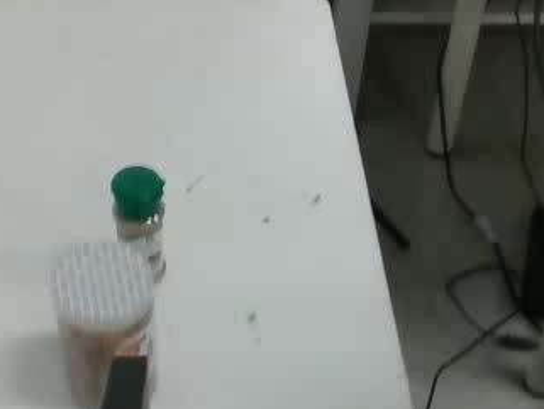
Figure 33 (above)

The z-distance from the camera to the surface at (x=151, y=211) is 71.9cm.
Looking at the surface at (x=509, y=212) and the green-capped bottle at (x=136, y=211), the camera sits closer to the green-capped bottle at (x=136, y=211).
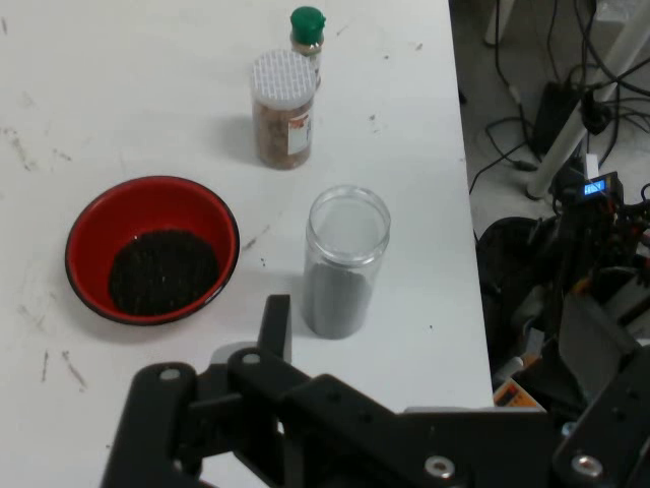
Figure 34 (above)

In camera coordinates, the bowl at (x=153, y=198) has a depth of 61.7cm.
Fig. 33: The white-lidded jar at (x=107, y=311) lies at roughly 61.8cm from the camera.
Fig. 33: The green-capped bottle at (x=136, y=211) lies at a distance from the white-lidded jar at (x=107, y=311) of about 11.4cm.
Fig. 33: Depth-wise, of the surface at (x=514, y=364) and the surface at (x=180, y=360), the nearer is the surface at (x=180, y=360).
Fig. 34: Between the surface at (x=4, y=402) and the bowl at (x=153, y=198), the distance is 22.9cm.
